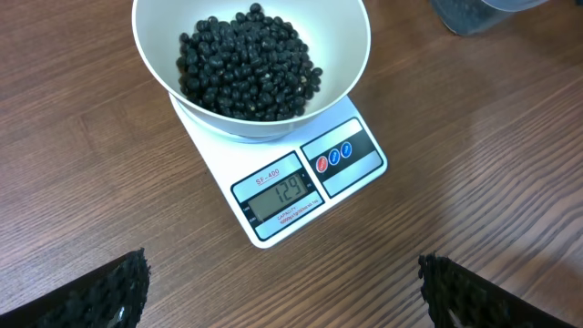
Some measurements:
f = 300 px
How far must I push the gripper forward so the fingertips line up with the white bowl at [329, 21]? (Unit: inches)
8.6 inches forward.

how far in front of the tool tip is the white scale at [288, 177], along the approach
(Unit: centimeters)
Close to 16.3 centimeters.

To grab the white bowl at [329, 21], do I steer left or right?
I'm going with right.

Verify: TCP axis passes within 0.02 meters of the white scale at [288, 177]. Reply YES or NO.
NO

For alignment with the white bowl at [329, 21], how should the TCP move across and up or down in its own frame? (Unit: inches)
Move 1.3 inches right and 2.8 inches up.

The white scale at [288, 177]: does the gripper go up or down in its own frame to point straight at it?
Move down.

